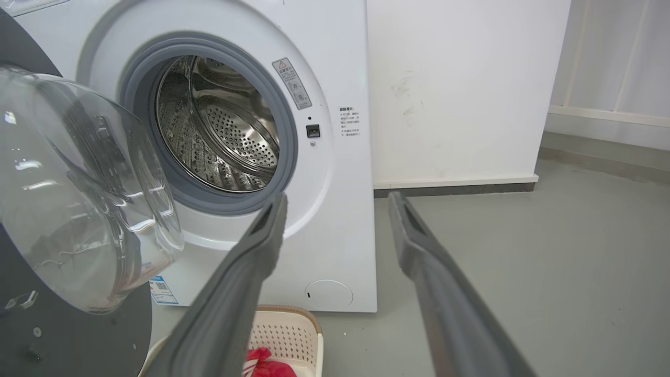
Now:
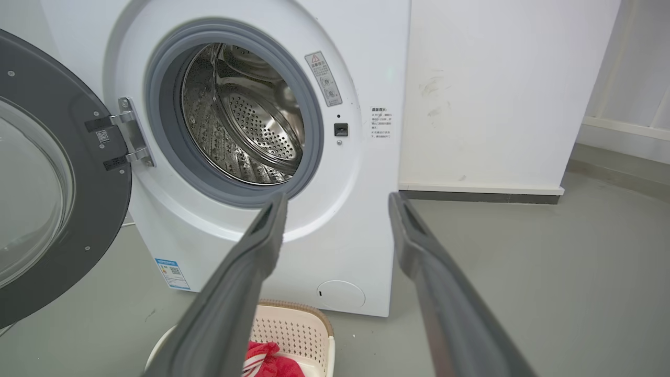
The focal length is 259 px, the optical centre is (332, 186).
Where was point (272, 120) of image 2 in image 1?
[251, 129]
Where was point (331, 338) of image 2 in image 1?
[319, 336]
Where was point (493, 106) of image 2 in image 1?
[463, 101]
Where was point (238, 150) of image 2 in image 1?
[219, 161]
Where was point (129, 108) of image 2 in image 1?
[103, 124]
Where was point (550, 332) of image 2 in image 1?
[534, 312]
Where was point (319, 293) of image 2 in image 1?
[307, 294]
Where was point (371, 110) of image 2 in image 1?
[339, 110]
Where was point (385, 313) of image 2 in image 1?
[373, 308]
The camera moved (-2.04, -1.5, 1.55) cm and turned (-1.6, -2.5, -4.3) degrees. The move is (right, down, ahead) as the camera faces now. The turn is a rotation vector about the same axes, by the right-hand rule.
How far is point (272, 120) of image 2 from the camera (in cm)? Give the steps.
In image 1: (251, 129)
Lens distortion: small
Corrected for the turn = (251, 129) rotated by (1.6, 2.5, 4.3) degrees = (267, 117)
Parallax in x = 267 - 272 = -5 px, too small to triangulate
Depth by eye: about 83.6 cm
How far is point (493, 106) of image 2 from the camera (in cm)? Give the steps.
In image 1: (463, 101)
Lens distortion: small
Corrected for the turn = (463, 101) rotated by (1.6, 2.5, 4.3) degrees = (485, 102)
Parallax in x = 485 - 493 = -8 px, too small to triangulate
Depth by eye: about 86.9 cm
